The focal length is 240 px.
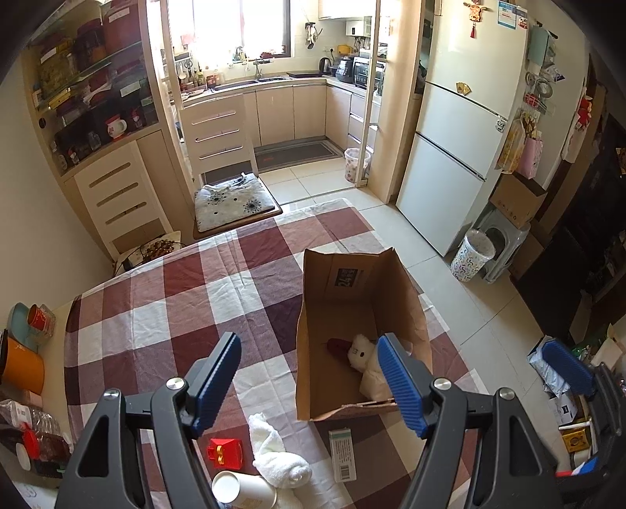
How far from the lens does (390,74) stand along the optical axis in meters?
1.15

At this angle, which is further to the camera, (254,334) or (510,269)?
(510,269)

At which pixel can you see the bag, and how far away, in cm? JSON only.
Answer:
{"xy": [352, 305], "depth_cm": 44.5}

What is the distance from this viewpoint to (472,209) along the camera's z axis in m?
1.16

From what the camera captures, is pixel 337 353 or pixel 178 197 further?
pixel 178 197

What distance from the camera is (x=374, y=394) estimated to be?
0.32 m

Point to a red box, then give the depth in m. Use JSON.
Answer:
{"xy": [225, 453], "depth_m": 0.264}

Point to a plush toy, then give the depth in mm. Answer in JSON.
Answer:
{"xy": [366, 362], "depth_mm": 352}

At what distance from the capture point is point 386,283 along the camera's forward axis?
0.37 metres

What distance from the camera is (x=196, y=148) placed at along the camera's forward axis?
1.20 metres

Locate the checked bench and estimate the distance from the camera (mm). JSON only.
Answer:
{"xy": [157, 313], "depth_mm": 454}

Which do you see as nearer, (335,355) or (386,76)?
(335,355)

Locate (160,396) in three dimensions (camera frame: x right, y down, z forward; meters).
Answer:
(-0.056, 0.049, 0.069)

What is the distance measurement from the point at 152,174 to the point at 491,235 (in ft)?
6.87

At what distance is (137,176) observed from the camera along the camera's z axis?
87.8 centimetres

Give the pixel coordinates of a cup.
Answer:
[243,488]

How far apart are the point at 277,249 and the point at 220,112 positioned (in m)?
1.07

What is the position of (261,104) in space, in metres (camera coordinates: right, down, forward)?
(-0.475, -1.676, 2.048)

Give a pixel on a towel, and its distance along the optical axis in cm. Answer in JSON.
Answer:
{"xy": [280, 456], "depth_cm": 26.5}

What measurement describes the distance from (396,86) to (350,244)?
53.66 inches

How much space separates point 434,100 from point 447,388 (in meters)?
1.60

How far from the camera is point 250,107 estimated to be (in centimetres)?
203.4

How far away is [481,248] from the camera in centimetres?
128.2
